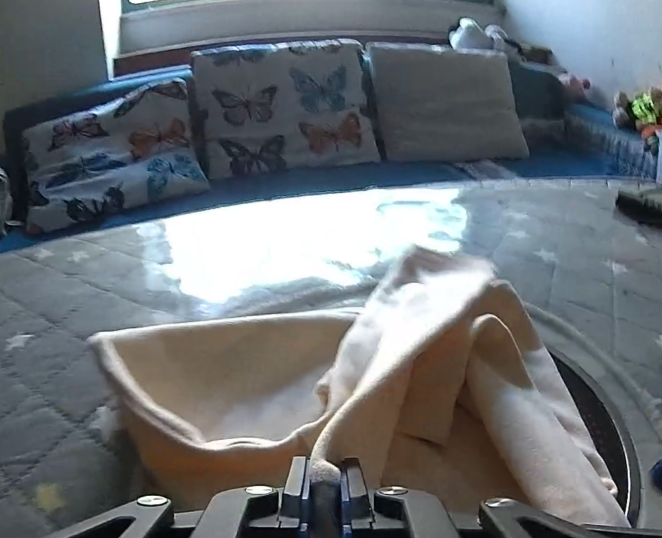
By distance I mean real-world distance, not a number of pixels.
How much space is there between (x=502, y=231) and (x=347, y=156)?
1600 mm

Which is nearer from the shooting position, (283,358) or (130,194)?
(283,358)

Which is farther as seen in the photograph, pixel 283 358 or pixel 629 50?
pixel 629 50

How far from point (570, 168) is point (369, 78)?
88.5 cm

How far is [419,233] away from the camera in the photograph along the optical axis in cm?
40.4

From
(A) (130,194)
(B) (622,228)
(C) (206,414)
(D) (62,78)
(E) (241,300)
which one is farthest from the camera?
(D) (62,78)

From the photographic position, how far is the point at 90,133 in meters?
1.711

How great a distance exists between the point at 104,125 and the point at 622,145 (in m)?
1.970

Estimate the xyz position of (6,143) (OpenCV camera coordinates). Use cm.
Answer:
(-137.6, -60.3, 173.5)

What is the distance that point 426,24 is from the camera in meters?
2.690

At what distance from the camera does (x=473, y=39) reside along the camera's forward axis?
2.147m

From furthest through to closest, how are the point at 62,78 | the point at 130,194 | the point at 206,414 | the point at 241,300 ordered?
the point at 62,78, the point at 130,194, the point at 241,300, the point at 206,414

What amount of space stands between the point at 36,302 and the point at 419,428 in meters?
0.297

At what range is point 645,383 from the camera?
0.227 m

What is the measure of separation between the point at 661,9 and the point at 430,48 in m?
1.047

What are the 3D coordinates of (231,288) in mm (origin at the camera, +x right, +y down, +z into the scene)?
(-67, 12, 327)

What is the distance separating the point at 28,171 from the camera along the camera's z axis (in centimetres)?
166.6

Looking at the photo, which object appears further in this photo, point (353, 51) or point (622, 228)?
point (353, 51)

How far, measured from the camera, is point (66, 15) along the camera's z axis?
1.696 meters

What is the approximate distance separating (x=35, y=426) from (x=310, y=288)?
191mm

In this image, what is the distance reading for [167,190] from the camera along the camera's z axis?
1.629m

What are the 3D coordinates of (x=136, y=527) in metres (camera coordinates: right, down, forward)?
(-0.035, 0.045, 0.074)

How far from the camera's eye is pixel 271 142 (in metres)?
1.871
